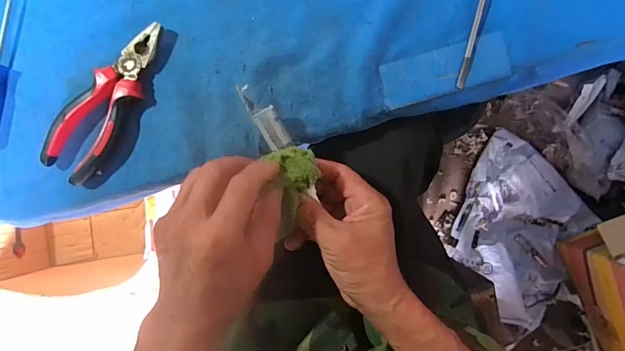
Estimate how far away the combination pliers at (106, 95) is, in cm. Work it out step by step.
Opposite edges: (148, 25), (53, 165)
Physical size across the view ≈ 15.5 cm
Apparent size = √((148 − 53)² + (165 − 25)²) = 169 px
Focal length ≈ 390 px
Distance = focal length × physical size / apparent size = 390 × 15.5 / 169 = 35.8 cm
